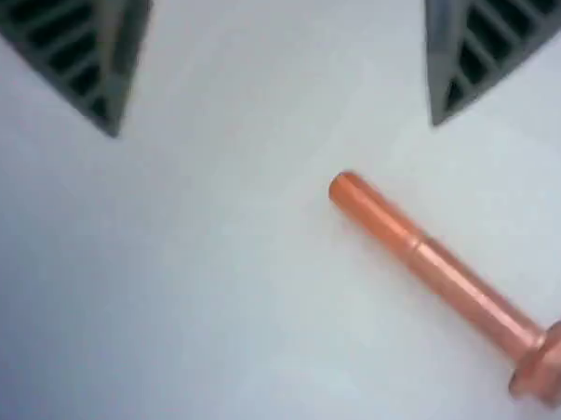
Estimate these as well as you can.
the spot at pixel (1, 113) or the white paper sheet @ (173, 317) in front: the spot at pixel (1, 113)
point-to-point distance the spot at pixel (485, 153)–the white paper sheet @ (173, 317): 19.4 centimeters
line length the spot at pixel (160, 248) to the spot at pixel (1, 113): 9.9 centimeters
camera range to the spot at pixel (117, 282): 23.8 centimeters
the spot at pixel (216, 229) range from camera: 22.8 centimeters
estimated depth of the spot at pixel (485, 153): 22.0 centimeters
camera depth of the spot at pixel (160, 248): 23.1 centimeters
